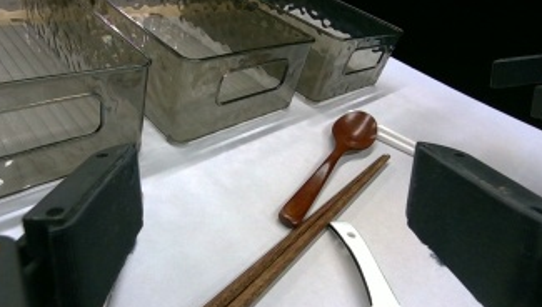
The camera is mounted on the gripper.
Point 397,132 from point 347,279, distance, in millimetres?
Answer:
222 mm
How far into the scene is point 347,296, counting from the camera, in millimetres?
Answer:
224 mm
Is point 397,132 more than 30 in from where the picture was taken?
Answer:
nope
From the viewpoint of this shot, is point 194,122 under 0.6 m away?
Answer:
yep
